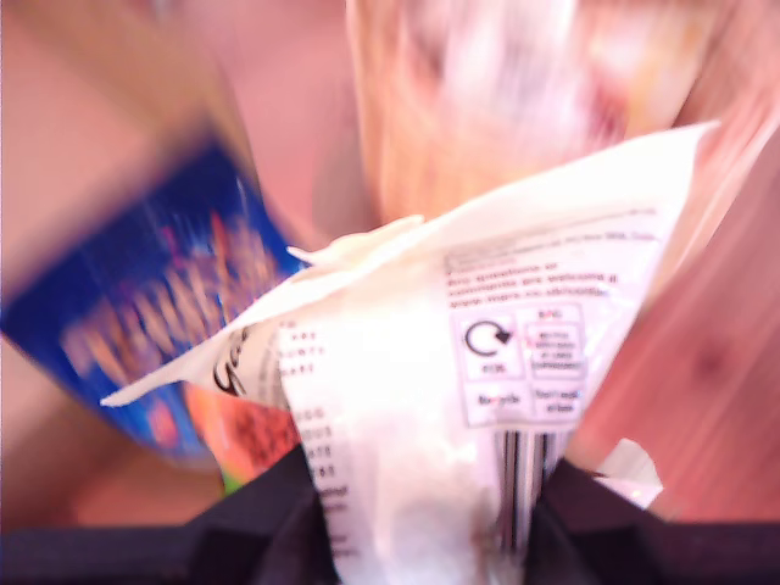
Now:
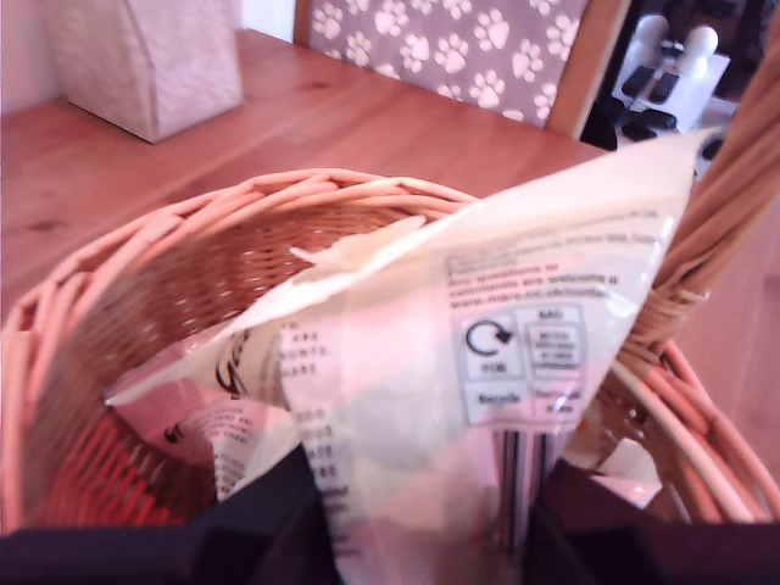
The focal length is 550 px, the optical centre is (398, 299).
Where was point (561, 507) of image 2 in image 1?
on the gripper
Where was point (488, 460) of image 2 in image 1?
moved
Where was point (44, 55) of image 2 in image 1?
out of view
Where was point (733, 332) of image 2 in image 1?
[751, 190]
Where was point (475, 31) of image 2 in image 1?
out of view
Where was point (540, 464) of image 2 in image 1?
on the gripper
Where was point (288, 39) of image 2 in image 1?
out of view
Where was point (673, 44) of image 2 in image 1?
out of view
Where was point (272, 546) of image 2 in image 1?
on the gripper
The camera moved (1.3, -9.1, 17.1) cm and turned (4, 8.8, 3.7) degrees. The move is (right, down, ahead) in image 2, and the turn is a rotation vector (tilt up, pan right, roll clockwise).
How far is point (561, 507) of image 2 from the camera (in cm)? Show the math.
Same point in image 1: it moves with the camera, so can't triangulate
Depth ≈ 8.3 cm
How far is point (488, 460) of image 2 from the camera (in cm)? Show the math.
Same point in image 1: it moved, so can't triangulate
Depth ≈ 8.8 cm
